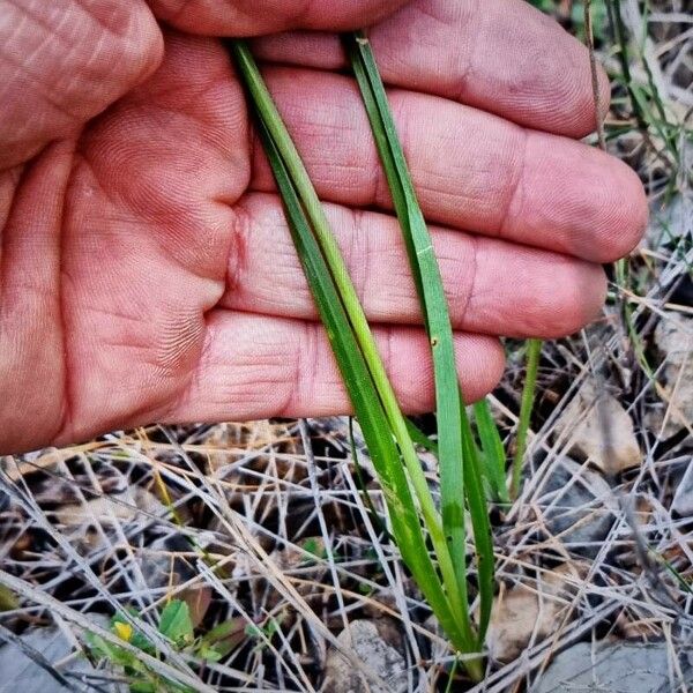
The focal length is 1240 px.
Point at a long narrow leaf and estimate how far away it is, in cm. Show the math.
Location: (359, 326)
Endpoints: (239, 39), (470, 645)
Size in the image = √((470 - 239)² + (645 - 39)²) = 649 px
Actual size ≈ 13.9 cm
Depth = focal length × actual size / size in the image = 1240 × 13.9 / 649 = 26.6 cm
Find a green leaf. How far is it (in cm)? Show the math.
Location: (369, 381)
Endpoints: (235, 39), (479, 672)
Size in the image = √((479 - 235)² + (672 - 39)²) = 678 px
Actual size ≈ 14.4 cm
Depth = focal length × actual size / size in the image = 1240 × 14.4 / 678 = 26.3 cm
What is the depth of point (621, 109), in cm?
33.6
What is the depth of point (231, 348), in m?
0.287
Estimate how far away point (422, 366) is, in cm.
28.0
